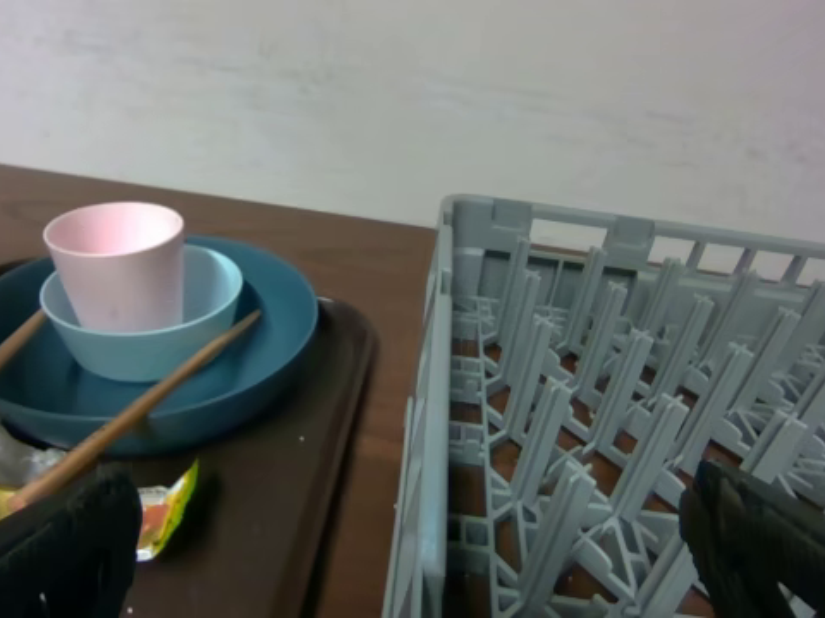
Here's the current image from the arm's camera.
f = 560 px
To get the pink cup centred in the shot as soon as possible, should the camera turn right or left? left
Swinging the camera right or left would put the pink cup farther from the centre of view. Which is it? right
